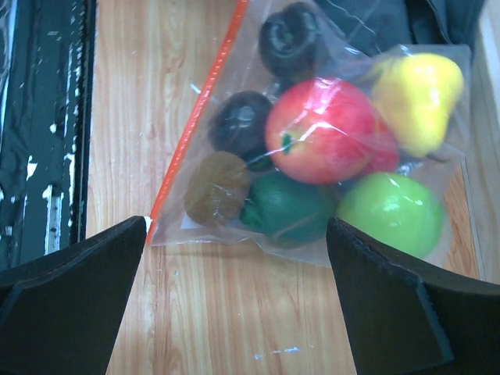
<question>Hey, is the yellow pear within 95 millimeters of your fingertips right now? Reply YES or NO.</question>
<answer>NO</answer>
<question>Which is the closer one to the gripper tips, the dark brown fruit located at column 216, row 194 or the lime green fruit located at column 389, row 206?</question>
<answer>dark brown fruit</answer>
